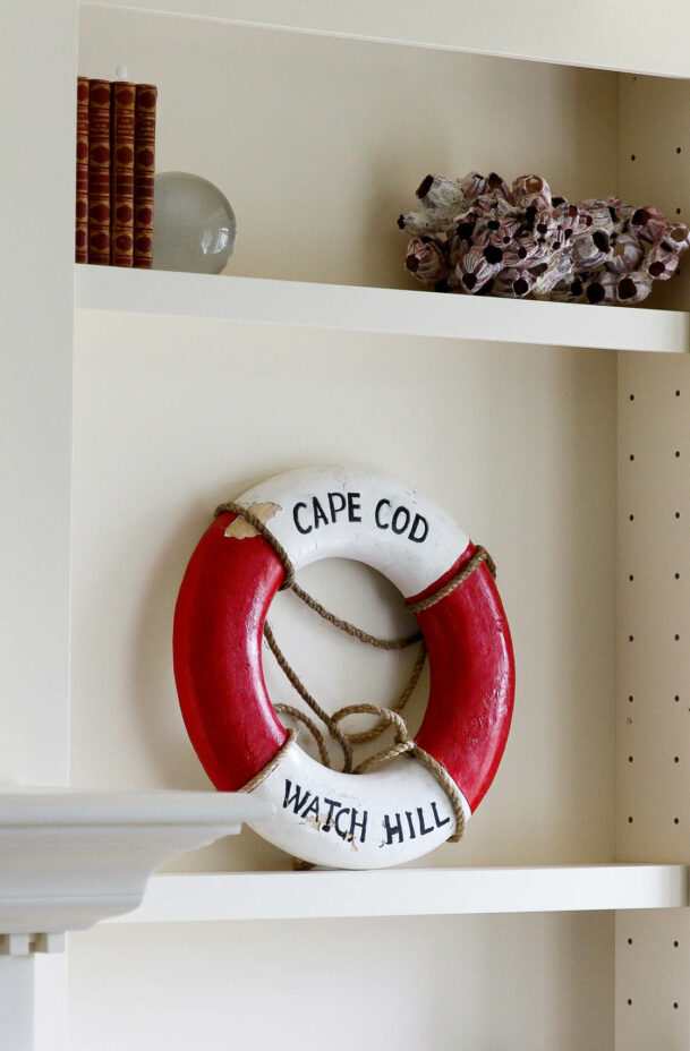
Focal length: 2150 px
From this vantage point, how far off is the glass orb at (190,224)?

220.1 cm from the camera.

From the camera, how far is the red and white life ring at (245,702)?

It's 219.7 cm away.

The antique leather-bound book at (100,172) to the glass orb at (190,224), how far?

I'd say 12.5 cm.

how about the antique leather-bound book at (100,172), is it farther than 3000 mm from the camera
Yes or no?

No

